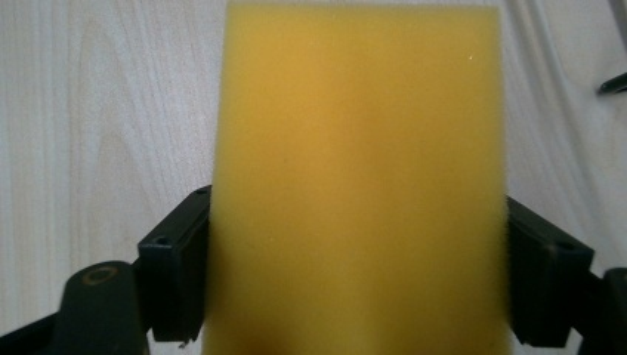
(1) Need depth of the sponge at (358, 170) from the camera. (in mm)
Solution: 71 mm
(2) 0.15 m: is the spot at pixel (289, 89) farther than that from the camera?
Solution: no
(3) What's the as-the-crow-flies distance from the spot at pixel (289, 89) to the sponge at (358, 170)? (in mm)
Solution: 24 mm
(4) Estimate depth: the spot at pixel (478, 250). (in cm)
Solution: 7.2 cm
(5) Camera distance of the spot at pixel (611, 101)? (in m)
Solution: 0.111 m
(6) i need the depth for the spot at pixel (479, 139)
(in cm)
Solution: 7.3 cm
